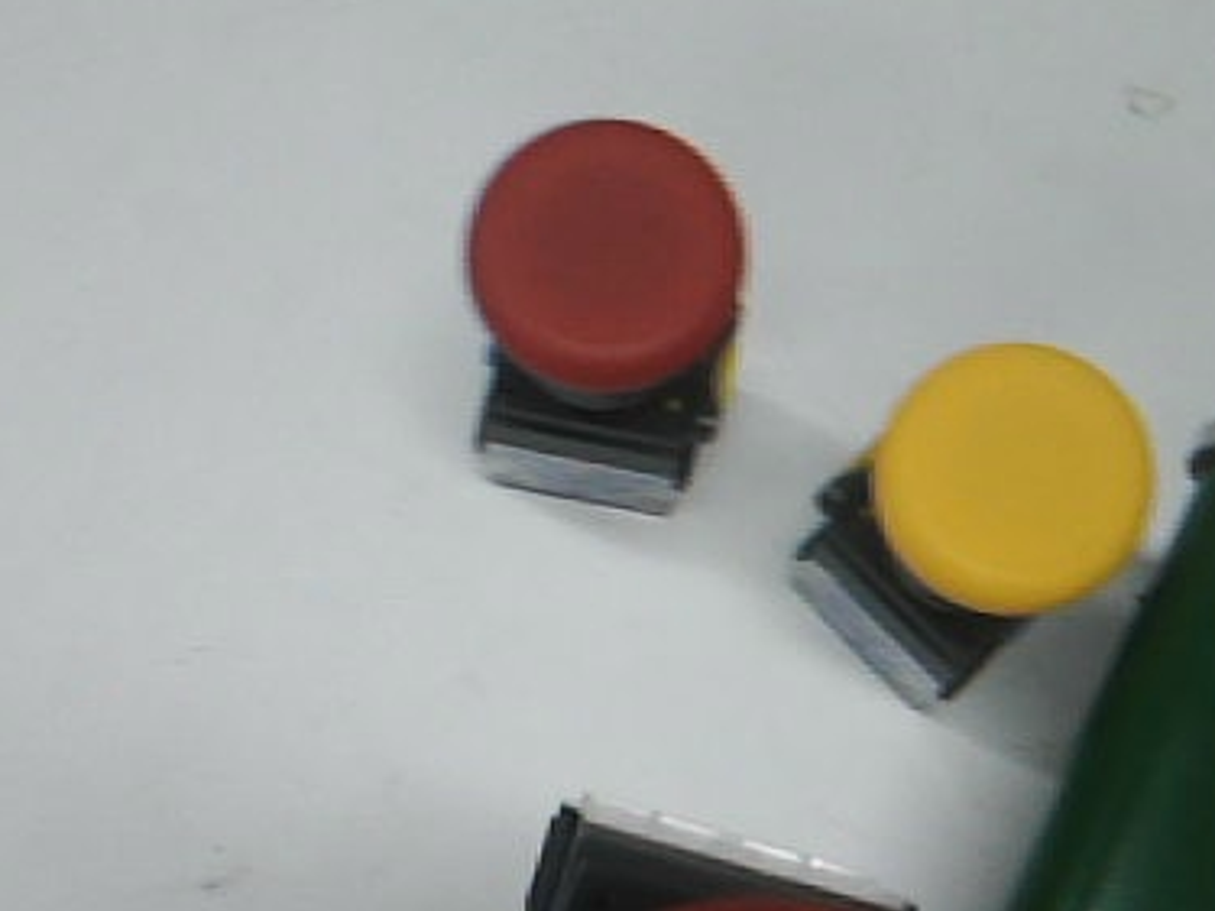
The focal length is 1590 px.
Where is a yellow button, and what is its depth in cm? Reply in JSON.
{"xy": [1015, 465], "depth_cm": 21.7}
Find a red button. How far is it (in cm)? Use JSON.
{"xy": [604, 225], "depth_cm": 21.7}
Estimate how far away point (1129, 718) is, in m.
0.224
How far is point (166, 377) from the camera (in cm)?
28.4
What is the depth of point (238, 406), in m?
0.285
